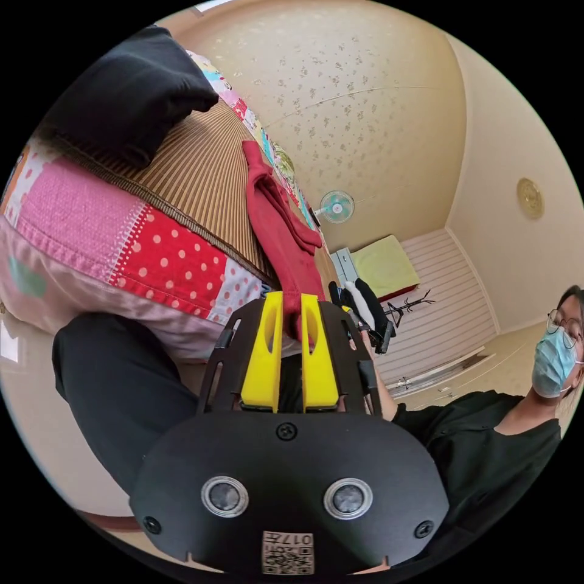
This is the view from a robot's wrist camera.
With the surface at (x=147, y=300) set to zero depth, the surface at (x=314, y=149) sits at 1.3 m.
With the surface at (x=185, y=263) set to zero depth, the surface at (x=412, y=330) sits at 2.4 m.
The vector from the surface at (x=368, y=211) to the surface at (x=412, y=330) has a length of 2.1 m.
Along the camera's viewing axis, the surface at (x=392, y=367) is 2.5 m out.
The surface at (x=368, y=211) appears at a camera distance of 2.3 m.
